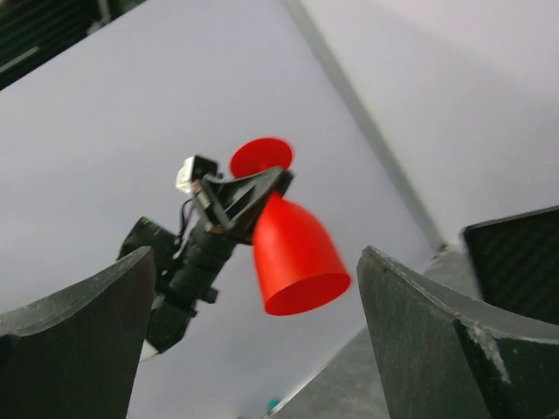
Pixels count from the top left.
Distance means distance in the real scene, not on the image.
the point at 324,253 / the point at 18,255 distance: 72.7 centimeters
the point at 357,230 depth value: 101.7 centimeters
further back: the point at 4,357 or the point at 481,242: the point at 481,242
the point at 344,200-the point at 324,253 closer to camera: the point at 324,253
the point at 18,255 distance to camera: 75.4 centimeters
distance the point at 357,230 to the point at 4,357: 99.1 centimeters
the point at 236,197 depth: 41.9 centimeters
